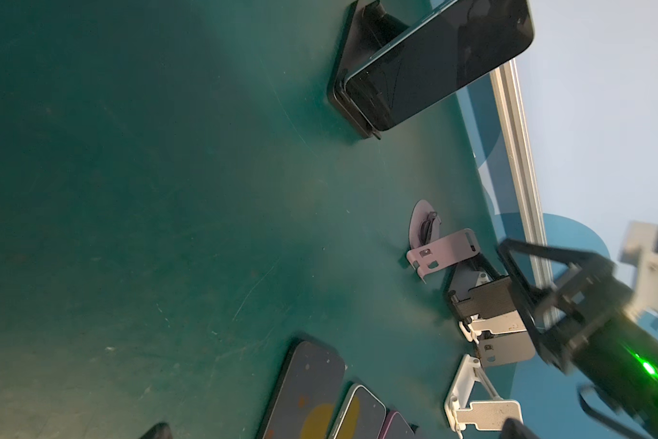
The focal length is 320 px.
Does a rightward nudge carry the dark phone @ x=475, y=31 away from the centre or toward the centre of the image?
away from the centre
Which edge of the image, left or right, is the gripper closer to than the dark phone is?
left
